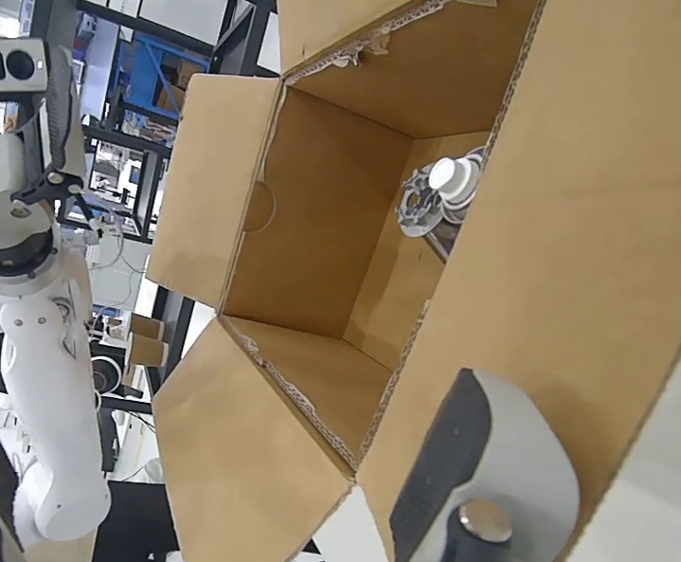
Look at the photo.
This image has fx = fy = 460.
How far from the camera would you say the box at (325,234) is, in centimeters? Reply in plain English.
From the viewpoint of this photo, the box at (325,234) is 50.2 cm away.
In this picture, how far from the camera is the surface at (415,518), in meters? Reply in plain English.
From the viewpoint of this photo, the surface at (415,518) is 0.086 m away.
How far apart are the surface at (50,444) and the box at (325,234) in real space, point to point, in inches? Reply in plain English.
distance from the surface at (50,444) to the box at (325,234) is roughly 13.6 in
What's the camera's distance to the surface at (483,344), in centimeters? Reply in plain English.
The depth of the surface at (483,344) is 17.6 cm.
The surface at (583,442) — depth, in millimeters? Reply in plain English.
The distance between the lens and the surface at (583,442) is 126 mm.
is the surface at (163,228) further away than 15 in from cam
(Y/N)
Y
